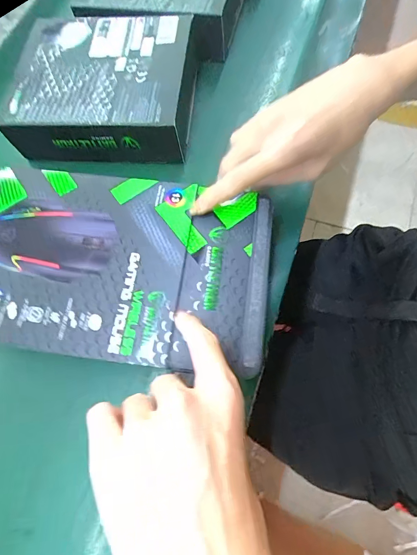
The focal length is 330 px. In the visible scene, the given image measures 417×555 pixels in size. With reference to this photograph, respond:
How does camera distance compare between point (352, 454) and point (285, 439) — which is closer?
point (352, 454)

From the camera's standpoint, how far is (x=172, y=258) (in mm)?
271

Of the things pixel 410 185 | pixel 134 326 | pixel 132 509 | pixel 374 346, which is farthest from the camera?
pixel 410 185

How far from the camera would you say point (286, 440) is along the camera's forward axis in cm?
45.7

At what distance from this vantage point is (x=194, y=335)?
0.714 ft

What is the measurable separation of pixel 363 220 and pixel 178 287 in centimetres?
107.7

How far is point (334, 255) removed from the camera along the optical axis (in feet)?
1.633

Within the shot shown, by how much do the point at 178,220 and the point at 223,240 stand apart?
0.139 feet

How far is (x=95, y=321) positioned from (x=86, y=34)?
34.7 centimetres

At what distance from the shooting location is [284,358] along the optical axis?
1.576ft

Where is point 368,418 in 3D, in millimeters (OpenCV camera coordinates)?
(191, 168, 398)

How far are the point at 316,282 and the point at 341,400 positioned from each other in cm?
15.9

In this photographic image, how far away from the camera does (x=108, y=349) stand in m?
0.248

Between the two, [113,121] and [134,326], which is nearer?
[134,326]

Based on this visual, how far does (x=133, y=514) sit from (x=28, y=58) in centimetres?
42.0

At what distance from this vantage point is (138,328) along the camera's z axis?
9.98 inches

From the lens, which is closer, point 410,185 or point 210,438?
point 210,438

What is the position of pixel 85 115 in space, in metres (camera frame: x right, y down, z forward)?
(-0.120, -0.157, 0.326)

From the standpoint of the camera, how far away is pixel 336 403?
428 mm

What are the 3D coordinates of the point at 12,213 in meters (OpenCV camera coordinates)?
(-0.167, -0.055, 0.287)

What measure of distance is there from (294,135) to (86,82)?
232 millimetres

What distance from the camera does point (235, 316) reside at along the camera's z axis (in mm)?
256

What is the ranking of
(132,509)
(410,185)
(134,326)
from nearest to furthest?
(132,509) → (134,326) → (410,185)
